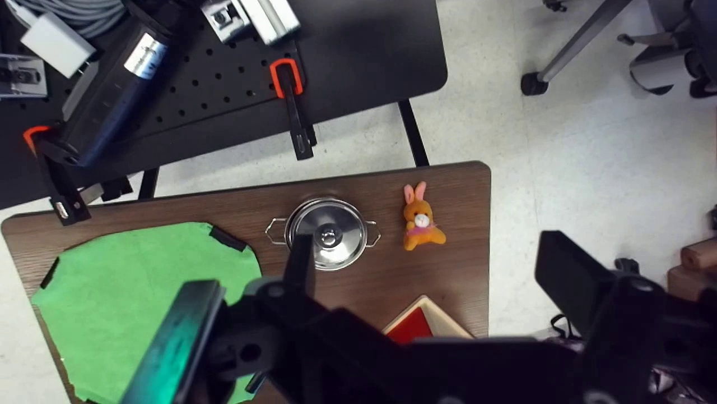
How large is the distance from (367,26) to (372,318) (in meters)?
0.394

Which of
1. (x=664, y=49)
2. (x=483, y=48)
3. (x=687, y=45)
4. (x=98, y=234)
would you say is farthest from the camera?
(x=483, y=48)

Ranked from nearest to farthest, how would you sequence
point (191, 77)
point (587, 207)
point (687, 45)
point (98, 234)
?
point (191, 77), point (98, 234), point (687, 45), point (587, 207)

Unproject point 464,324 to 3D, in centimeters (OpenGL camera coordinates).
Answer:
(15.9, -18.2, -62.0)

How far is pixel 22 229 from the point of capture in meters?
0.531

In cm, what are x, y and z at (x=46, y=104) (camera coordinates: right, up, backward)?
(-34.9, 11.1, -46.0)

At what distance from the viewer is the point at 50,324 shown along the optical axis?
558 millimetres

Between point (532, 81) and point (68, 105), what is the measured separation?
3.587 ft

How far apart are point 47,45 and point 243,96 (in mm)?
190

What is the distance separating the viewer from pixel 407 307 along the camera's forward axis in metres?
0.602

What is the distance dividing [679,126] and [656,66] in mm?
673

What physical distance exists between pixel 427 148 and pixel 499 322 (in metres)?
0.682

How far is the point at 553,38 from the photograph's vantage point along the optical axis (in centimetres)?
115.3

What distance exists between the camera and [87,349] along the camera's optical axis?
0.576m

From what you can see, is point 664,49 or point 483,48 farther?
point 483,48

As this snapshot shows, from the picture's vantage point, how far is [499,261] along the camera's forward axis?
53.53 inches

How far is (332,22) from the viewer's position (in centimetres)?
45.7

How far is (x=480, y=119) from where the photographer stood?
1.210 m

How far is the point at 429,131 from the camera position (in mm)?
1212

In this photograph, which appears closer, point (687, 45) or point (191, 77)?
point (191, 77)

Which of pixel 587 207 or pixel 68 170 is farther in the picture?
pixel 587 207

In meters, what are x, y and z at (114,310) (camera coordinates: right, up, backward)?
(-0.333, -0.145, -0.560)

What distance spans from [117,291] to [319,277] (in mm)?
270
